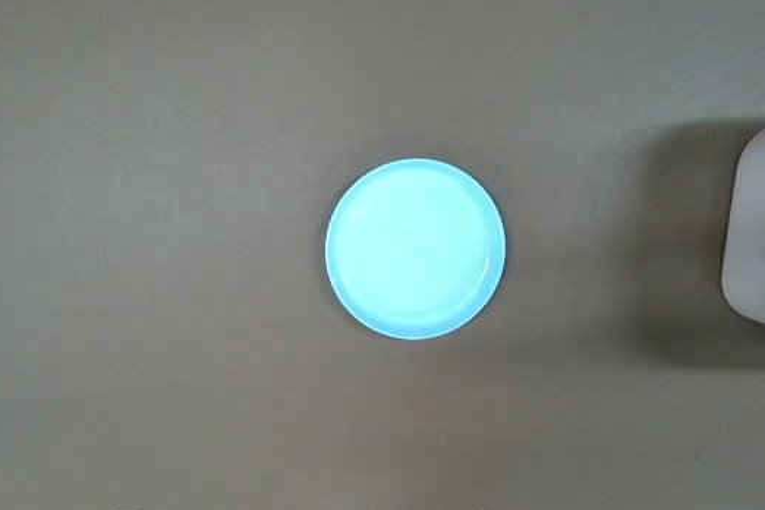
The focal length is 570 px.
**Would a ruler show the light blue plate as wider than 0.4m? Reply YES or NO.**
NO

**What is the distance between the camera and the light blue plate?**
0.599m

